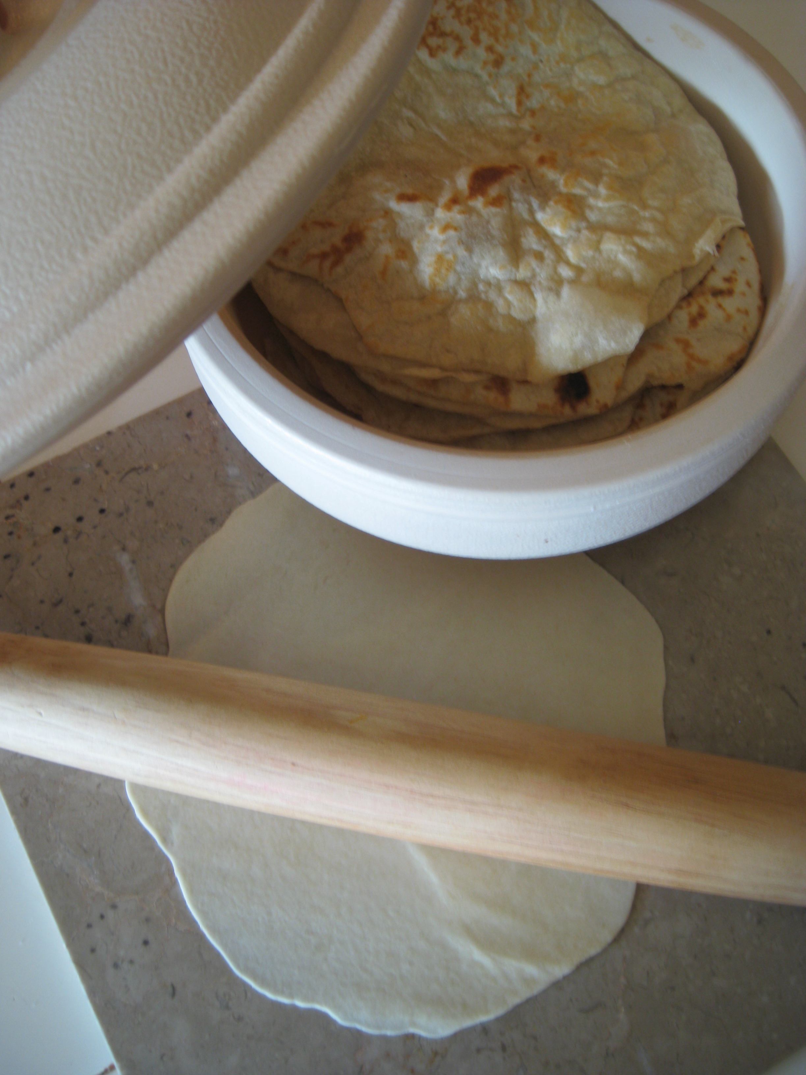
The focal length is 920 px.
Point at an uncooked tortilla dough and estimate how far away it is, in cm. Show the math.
Pixel: (403, 648)
Edge pixels: (394, 1031), (403, 549)
Apparent size = √((403 - 394)² + (1031 - 549)²) = 482 px
Physical size ≈ 18.5 cm
Depth = focal length · physical size / apparent size = 920 · 18.5 / 482 = 35.3 cm
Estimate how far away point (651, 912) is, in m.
0.324
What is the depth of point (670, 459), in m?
0.284
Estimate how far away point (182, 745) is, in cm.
29.9
